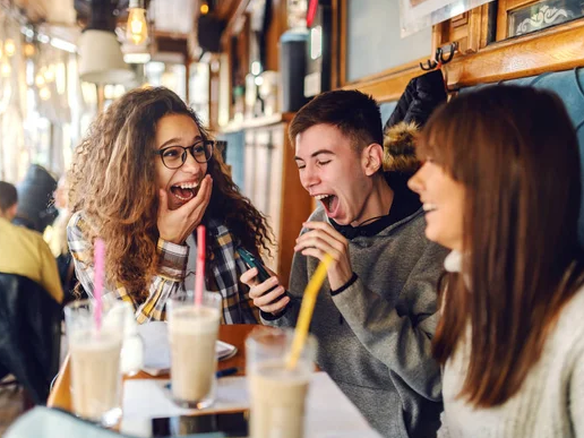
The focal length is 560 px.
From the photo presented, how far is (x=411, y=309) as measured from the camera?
5.11 ft

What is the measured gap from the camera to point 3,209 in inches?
121

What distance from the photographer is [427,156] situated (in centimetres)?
109

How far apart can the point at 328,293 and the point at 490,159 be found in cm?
88

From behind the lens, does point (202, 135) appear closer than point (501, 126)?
No

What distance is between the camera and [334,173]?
5.85ft

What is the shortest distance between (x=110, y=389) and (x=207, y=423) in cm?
18

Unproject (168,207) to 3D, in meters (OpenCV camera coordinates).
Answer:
(-0.43, -0.04, 1.95)

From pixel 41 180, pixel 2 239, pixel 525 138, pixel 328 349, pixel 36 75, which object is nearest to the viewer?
pixel 525 138

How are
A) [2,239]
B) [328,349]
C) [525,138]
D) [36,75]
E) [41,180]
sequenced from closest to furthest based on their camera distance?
[525,138]
[328,349]
[2,239]
[41,180]
[36,75]

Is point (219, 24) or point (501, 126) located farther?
point (219, 24)

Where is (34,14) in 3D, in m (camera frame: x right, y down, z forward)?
(-3.40, -2.71, 7.41)

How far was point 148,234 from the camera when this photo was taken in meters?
1.88

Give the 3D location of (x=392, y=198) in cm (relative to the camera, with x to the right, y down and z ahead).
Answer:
(33, -7, 185)

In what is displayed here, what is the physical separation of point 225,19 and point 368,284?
6.80m

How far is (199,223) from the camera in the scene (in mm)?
2031

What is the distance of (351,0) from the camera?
318 cm

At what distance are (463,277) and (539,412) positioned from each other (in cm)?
27

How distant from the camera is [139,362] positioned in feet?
3.92

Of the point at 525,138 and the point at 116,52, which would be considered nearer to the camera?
the point at 525,138

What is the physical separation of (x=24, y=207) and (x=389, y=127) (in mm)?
3108

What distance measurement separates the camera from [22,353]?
258 centimetres

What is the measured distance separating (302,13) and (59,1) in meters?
4.20
